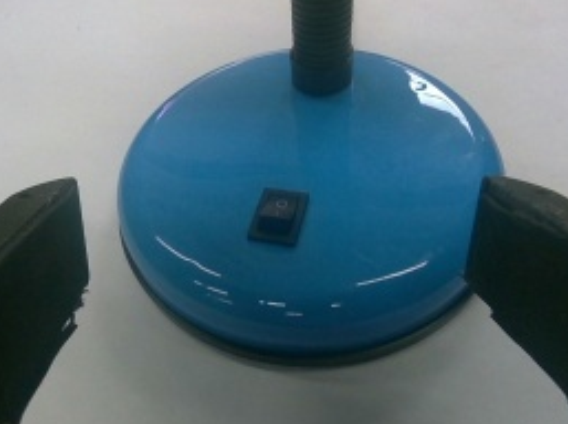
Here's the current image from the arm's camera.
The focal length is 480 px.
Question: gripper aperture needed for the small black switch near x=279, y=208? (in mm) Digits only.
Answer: 14

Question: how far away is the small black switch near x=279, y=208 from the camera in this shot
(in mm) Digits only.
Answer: 152

